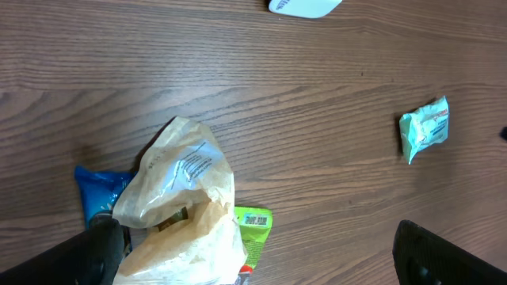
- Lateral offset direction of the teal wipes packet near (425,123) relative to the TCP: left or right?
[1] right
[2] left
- [1] right
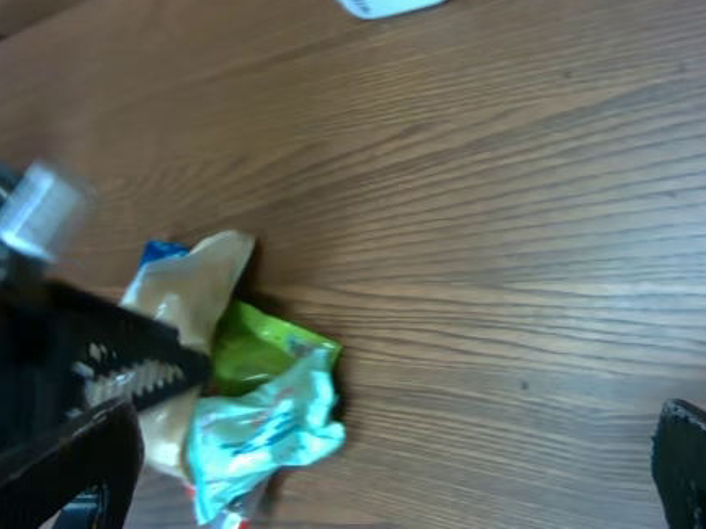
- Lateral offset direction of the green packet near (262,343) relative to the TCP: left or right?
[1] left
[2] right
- [1] left
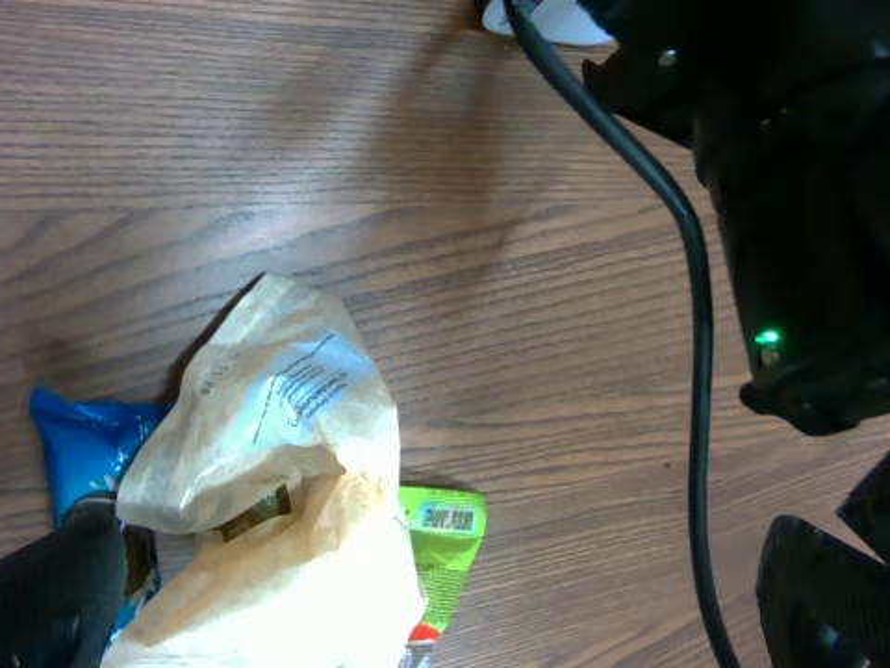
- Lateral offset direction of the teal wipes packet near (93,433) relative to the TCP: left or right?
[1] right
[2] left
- [2] left
